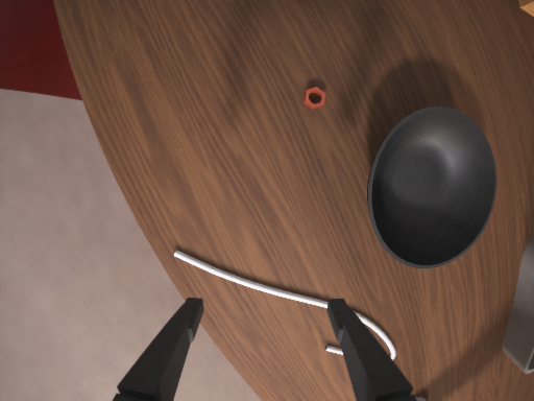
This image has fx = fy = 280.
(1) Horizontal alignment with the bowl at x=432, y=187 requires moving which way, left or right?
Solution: right
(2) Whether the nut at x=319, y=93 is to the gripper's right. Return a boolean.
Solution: true
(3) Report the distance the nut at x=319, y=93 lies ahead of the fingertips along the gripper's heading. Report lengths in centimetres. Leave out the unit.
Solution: 9
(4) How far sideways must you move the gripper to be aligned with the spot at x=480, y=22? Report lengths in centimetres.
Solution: right by 23
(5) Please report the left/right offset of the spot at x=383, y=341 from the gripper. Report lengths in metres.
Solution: right by 0.13
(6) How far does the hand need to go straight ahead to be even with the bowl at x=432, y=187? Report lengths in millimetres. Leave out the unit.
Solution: 95
